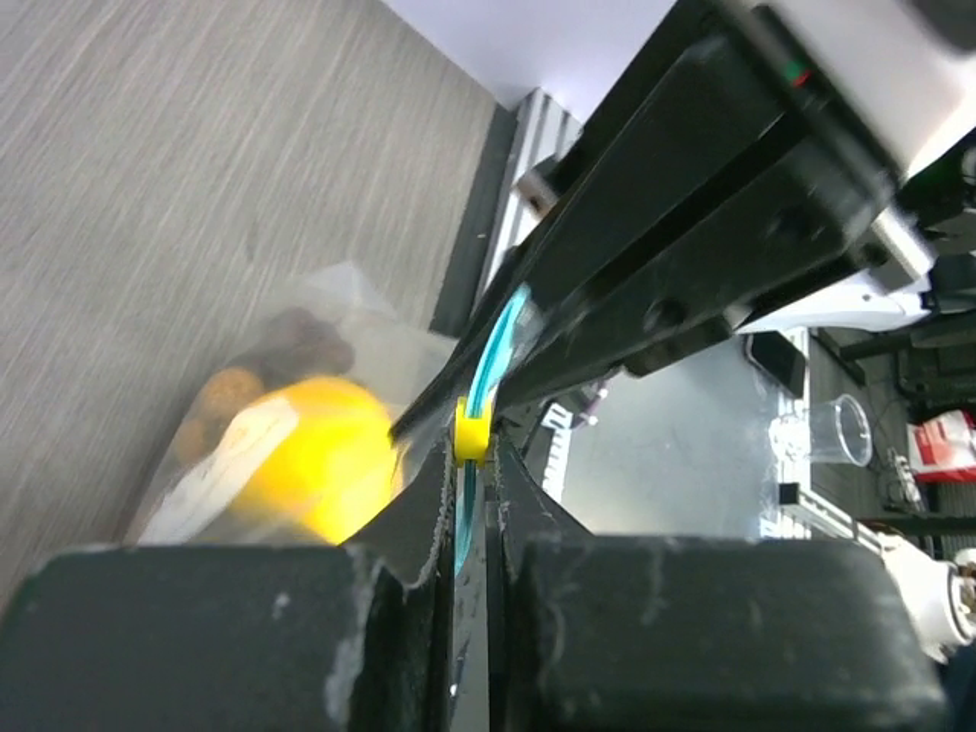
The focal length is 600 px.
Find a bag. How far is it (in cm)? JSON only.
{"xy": [940, 443], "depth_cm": 346.2}
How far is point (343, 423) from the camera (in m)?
0.239
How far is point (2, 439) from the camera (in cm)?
30.5
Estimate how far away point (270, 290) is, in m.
0.414
